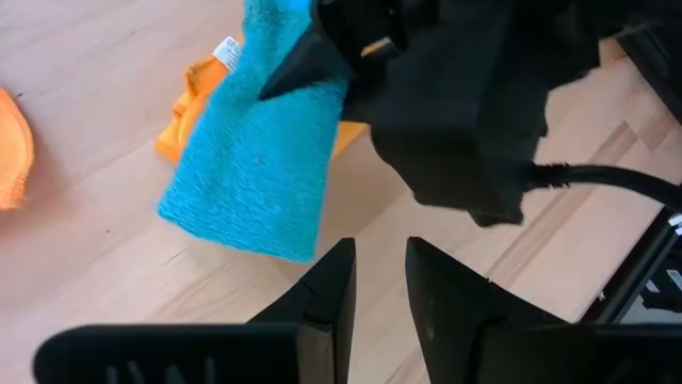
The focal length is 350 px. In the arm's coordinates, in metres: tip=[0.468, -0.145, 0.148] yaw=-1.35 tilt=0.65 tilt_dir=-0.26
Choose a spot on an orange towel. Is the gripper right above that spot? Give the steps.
Orange towel: at (15, 132)
Spot straight below the gripper: (290, 266)
Gap right in the image ≈ -0.169 m
Gap up in the image ≈ 0.078 m
Image right, in the arm's axes = (cos(yaw), sin(yaw)) = (cos(-1.35), sin(-1.35)) = (0.219, -0.976)
Image up, in the arm's axes = (-sin(yaw), cos(yaw)) = (0.976, 0.219)
Move = gap right × image right + gap up × image up = -0.169 × (0.219, -0.976) + 0.078 × (0.976, 0.219) = (0.039, 0.182) m
Goal = tip + move = (0.468, -0.145) + (0.039, 0.182) = (0.507, 0.037) m
Length of the move = √(0.039² + 0.182²) = 0.186 m
Lined up (within 0.02 m)? 0.186 ≥ 0.02, so no
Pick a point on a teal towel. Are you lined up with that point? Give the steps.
Teal towel: at (242, 197)
Spot straight below the gripper: (290, 266)
Gap right in the image ≈ -0.039 m
Gap up in the image ≈ 0.029 m
Image right, in the arm's axes = (cos(yaw), sin(yaw)) = (cos(-1.35), sin(-1.35)) = (0.219, -0.976)
Image up, in the arm's axes = (-sin(yaw), cos(yaw)) = (0.976, 0.219)
Move = gap right × image right + gap up × image up = -0.039 × (0.219, -0.976) + 0.029 × (0.976, 0.219) = (0.020, 0.044) m
Goal = tip + move = (0.468, -0.145) + (0.020, 0.044) = (0.488, -0.101) m
Length of the move = √(0.020² + 0.044²) = 0.048 m
Lined up (within 0.02 m)? 0.048 ≥ 0.02, so no
